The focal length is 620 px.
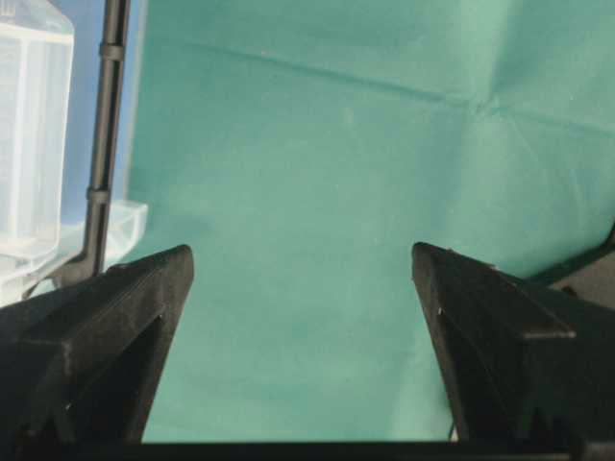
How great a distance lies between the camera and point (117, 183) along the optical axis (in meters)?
0.358

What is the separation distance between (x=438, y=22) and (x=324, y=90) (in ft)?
0.227

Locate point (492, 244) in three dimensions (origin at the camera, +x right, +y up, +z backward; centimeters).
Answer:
(10.8, -0.3, -35.7)

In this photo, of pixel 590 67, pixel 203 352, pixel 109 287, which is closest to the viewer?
pixel 109 287

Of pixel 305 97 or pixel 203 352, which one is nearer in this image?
pixel 305 97

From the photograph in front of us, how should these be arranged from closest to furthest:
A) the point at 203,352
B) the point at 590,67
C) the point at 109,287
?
1. the point at 109,287
2. the point at 590,67
3. the point at 203,352

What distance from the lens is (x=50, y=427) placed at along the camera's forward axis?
9.1cm

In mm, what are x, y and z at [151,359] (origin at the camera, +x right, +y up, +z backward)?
(-32, -25, -129)

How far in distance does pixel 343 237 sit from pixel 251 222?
5.5 cm

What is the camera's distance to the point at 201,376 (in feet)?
1.310

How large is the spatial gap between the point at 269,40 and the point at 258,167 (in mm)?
70

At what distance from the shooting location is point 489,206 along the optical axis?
351mm

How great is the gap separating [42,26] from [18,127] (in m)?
0.032

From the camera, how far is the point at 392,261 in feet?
1.201

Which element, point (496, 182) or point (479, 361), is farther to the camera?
point (496, 182)

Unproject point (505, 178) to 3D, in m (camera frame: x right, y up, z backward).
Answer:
(0.112, 0.033, -0.346)

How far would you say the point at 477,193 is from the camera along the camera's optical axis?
350 millimetres

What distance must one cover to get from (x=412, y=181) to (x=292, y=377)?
0.472ft

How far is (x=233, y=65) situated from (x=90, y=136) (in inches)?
4.34

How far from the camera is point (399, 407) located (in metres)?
0.392

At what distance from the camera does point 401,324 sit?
1.234 ft

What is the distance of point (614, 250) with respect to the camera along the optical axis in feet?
1.107

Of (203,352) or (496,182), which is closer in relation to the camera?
(496,182)
